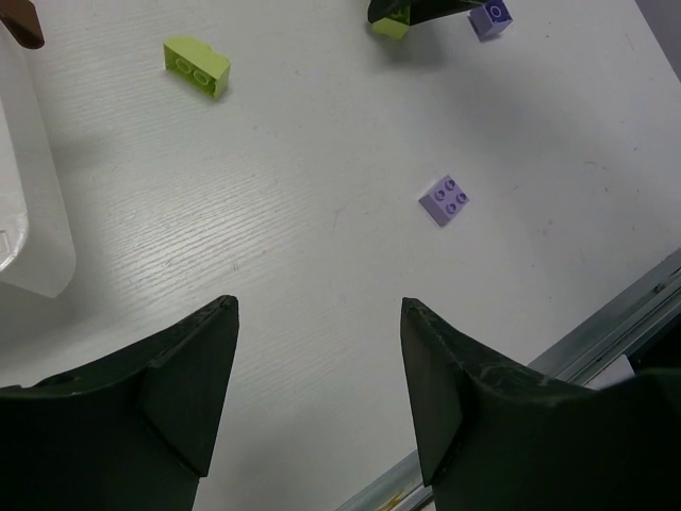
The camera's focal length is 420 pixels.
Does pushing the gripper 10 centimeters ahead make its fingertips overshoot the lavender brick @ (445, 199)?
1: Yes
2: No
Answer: 2
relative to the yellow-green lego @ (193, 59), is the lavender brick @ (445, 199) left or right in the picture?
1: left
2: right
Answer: 2
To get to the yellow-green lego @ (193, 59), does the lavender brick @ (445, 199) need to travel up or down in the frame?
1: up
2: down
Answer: 1
